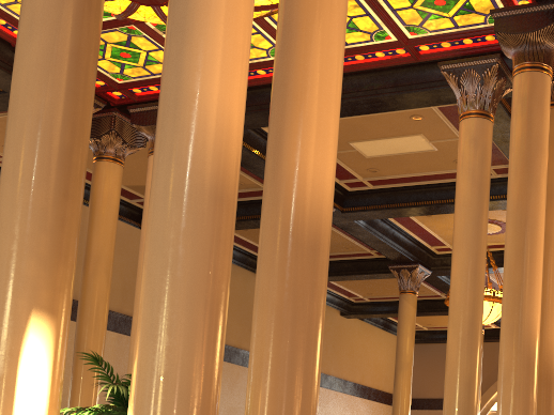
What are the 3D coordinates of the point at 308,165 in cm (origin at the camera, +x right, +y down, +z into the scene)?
(15, -20, 467)

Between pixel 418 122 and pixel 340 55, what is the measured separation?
7384mm

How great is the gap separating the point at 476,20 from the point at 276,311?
19.5 ft

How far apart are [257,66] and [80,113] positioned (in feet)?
21.9

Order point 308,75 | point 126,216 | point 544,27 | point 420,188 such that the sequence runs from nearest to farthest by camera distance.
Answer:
point 308,75 → point 544,27 → point 420,188 → point 126,216

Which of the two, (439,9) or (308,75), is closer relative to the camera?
(308,75)

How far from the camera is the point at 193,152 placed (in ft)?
12.9

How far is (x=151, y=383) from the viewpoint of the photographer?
3665 millimetres

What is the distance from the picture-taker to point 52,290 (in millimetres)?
4241

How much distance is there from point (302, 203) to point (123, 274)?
12.4 metres

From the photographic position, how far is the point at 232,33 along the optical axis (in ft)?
13.5

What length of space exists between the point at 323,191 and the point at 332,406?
18.6 meters

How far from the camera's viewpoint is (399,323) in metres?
17.6

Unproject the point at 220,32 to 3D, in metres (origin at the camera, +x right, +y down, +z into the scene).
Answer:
(-0.22, -0.69, 4.08)

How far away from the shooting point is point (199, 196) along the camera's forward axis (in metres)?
3.87

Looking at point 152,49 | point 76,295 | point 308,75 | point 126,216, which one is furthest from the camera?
point 126,216

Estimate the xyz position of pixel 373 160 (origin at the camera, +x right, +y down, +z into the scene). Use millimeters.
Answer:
(1373, -667, 13634)

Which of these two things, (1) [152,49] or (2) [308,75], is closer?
(2) [308,75]

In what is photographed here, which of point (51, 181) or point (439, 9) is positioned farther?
point (439, 9)

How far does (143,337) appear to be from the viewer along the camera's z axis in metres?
3.75

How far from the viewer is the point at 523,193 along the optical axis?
27.0ft

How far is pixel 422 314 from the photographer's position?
22.4 metres

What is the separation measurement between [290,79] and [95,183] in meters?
7.56
